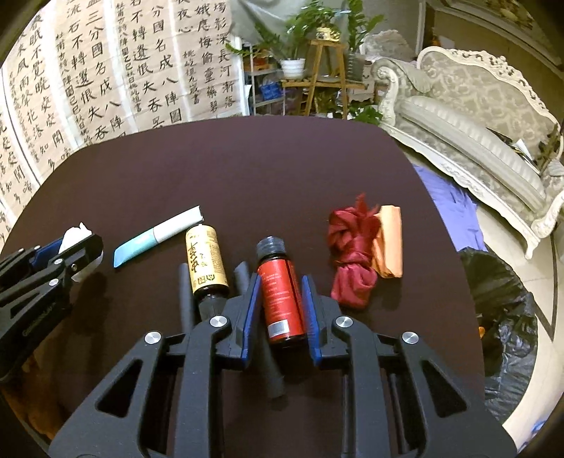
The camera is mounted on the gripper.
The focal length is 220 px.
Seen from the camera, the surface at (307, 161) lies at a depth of twenty-four centimetres.
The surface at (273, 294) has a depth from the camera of eleven centimetres.
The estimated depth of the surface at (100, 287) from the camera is thirteen centimetres.
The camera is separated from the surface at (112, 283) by fourteen centimetres.
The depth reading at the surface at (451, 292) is thirteen centimetres.
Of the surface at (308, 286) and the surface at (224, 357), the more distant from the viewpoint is the surface at (308, 286).
